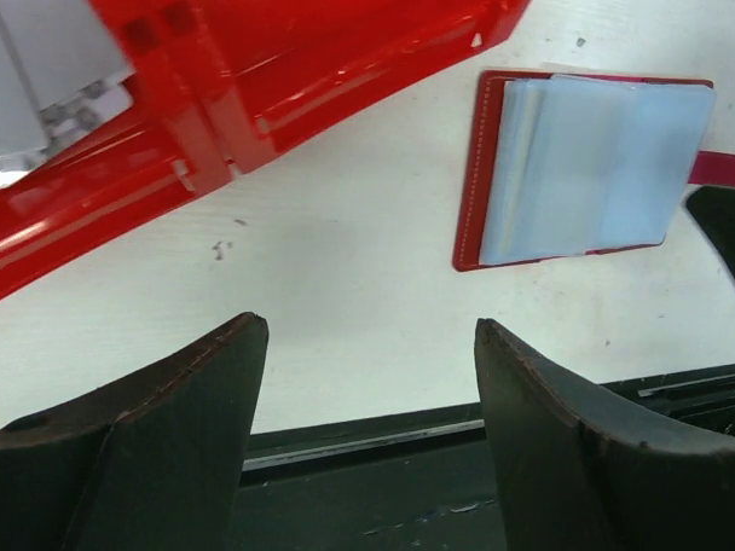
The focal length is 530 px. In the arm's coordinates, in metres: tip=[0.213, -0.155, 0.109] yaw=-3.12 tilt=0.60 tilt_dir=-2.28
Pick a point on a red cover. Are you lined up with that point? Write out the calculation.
Red cover: pixel (721, 169)
Going straight down, the gripper lands at: (280, 211)
Offset right in the image ≈ 0.277 m
Offset up in the image ≈ -0.007 m, ignoring height (the point only appears above the landing spot because of the viewpoint)
Image right, in the arm's axes = (cos(yaw), sin(yaw)) = (cos(-3.12), sin(-3.12)) = (-1.000, -0.022)
Image up, in the arm's axes = (-sin(yaw), cos(yaw)) = (0.022, -1.000)
Move = offset right × image right + offset up × image up = 0.277 × (-1.000, -0.022) + (-0.007) × (0.022, -1.000) = (-0.277, 0.001) m
New position = tip + move = (0.213, -0.155) + (-0.277, 0.001) = (-0.064, -0.154) m
Length of the move = √((-0.277)² + 0.001²) = 0.277 m
Lined up (within 0.02 m)? 0.277 ≥ 0.02, so no
